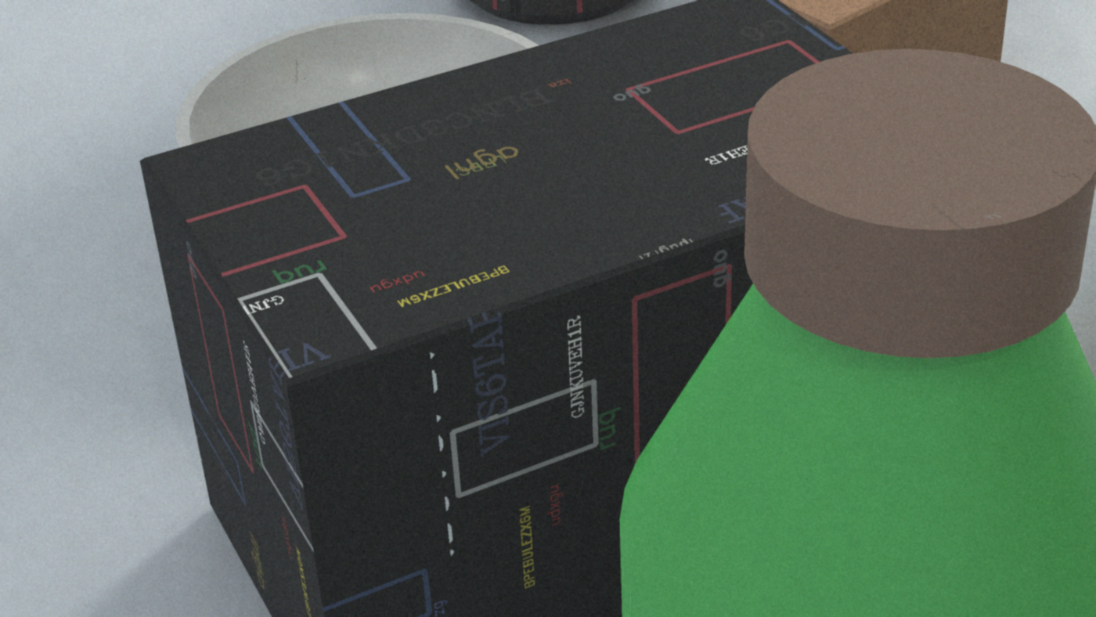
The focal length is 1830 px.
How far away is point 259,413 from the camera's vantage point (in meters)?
0.275

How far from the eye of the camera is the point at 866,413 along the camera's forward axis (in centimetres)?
15.9

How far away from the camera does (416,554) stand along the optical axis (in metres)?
0.280

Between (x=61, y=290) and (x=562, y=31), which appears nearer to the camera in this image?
(x=61, y=290)

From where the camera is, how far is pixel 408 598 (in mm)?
284

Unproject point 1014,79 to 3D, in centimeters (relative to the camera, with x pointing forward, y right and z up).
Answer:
(16.5, 4.2, 2.1)

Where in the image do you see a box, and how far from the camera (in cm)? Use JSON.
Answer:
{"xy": [465, 310], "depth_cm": 26.2}

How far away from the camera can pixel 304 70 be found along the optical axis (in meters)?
0.448

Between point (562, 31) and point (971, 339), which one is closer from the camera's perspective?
point (971, 339)

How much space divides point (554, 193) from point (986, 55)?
8.09 inches

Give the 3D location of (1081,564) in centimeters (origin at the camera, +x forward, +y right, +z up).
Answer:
(16.6, 4.8, -2.3)

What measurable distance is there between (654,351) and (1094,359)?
5.15 inches

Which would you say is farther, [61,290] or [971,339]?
[61,290]

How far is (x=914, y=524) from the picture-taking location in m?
0.160

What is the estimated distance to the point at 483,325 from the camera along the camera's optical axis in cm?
26.2

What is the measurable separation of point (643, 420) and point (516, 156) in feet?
0.155

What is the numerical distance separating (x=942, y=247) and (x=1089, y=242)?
27.2 centimetres

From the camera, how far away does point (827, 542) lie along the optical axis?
163mm
